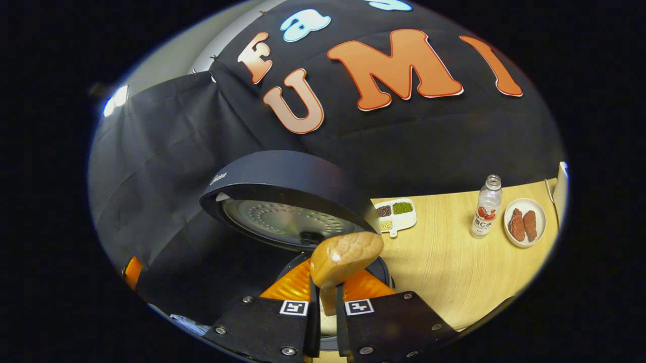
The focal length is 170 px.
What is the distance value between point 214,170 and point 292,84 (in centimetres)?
66.9

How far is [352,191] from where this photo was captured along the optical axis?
0.402 feet

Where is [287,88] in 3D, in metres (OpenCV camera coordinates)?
(-0.155, -0.463, 0.564)

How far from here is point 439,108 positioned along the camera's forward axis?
360 millimetres

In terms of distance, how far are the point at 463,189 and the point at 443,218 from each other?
7.85 inches

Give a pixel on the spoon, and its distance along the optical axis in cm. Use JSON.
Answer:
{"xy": [345, 257], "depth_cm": 8.2}

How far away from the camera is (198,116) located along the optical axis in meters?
0.625

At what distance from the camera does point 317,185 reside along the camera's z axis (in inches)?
4.16

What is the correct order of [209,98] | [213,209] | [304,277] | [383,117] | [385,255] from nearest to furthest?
[304,277], [213,209], [385,255], [383,117], [209,98]

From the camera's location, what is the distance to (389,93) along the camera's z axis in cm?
41.8

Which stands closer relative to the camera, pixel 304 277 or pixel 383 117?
pixel 304 277

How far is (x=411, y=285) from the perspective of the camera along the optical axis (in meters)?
0.271

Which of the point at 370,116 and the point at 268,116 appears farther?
the point at 268,116

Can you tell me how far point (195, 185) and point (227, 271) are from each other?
1.987 feet

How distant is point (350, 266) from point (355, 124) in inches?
22.90

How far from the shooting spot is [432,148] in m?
0.463

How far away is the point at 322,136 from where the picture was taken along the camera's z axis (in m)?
0.676

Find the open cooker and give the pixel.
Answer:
(282, 201)

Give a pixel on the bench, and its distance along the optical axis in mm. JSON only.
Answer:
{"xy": [444, 257], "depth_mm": 291}

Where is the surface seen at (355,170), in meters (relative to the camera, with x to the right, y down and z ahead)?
(0.140, -0.069, 0.712)
